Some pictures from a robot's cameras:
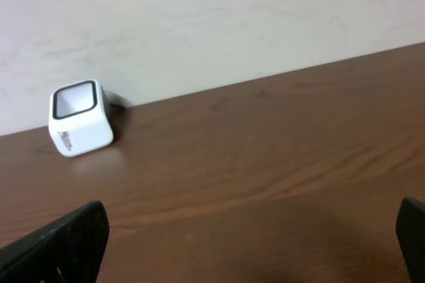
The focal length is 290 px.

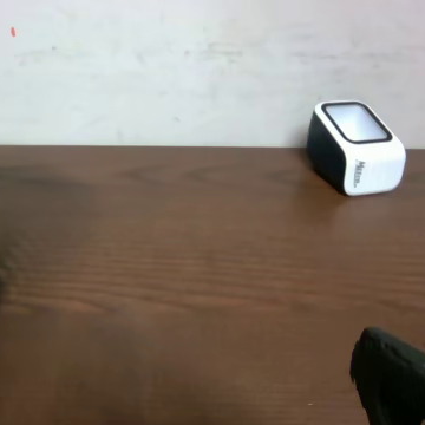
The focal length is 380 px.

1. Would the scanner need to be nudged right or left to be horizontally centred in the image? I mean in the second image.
left
